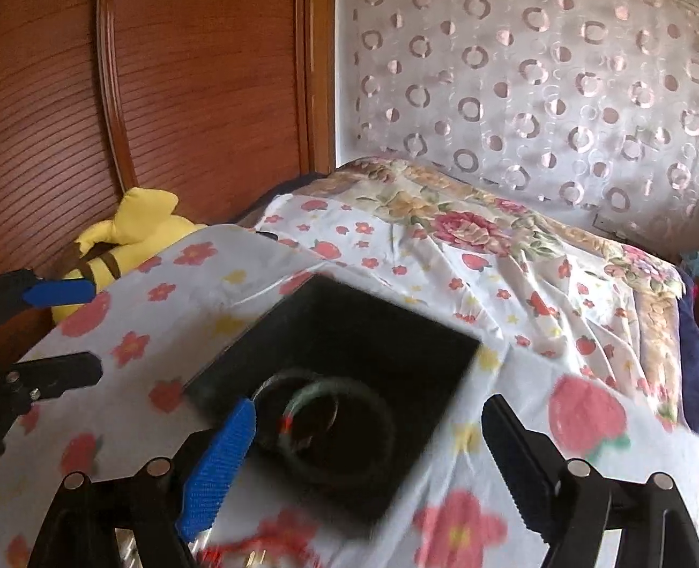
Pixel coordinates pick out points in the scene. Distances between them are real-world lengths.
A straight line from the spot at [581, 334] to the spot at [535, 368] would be 50.0cm long.
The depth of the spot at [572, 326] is 60.2cm.
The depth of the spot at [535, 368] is 22.8cm.
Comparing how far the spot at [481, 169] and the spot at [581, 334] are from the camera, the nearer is the spot at [581, 334].
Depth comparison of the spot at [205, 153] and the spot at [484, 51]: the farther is the spot at [484, 51].
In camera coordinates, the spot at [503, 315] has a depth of 63.9cm.
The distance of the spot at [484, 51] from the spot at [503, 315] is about 155.2cm.
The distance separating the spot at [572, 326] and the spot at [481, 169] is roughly 140.5cm.
